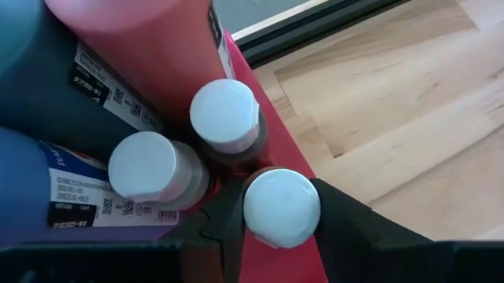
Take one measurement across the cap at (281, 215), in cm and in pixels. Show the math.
True size ~ 2.6 cm
Edges: (281, 169), (281, 246)
Apparent size = 246 - 169 = 77 px
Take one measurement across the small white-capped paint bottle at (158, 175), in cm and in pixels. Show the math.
True size ~ 2.4 cm
Edges: (148, 201), (172, 140)
Apparent size = sqrt((172 - 148)**2 + (201 - 140)**2) = 66 px
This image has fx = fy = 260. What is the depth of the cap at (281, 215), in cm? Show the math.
Depth = focal length * true size / apparent size = 260 * 2.6 / 77 = 8.8 cm
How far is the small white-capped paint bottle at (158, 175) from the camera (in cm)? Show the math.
Depth = focal length * true size / apparent size = 260 * 2.4 / 66 = 9.5 cm
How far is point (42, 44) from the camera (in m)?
0.071
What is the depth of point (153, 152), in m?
0.096
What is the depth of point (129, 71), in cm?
9.0
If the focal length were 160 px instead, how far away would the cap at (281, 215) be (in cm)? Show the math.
Depth = focal length * true size / apparent size = 160 * 2.6 / 77 = 5.4 cm
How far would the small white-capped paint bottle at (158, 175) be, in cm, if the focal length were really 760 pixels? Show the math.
Depth = focal length * true size / apparent size = 760 * 2.4 / 66 = 27.6 cm
